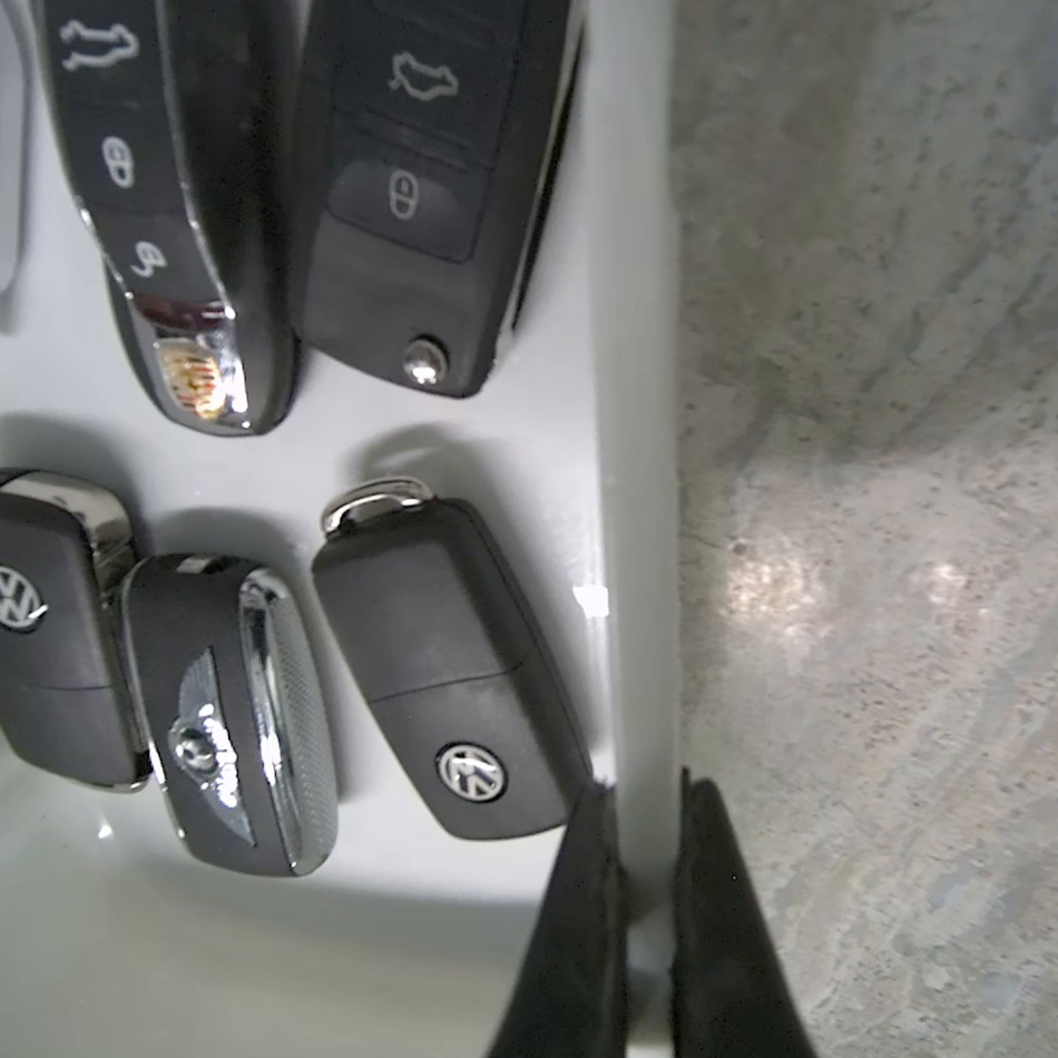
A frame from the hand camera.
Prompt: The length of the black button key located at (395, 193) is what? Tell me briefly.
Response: It's about 0.8 in long.

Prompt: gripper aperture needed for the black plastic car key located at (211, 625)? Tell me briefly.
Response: Maybe 1.3 in.

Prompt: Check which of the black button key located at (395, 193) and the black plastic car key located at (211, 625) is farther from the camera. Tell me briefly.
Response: The black plastic car key is deeper.

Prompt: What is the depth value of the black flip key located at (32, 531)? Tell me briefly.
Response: Roughly 5.2 in from the viewpoint.

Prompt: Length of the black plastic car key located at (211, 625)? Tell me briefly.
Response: 2.4 in, roughly.

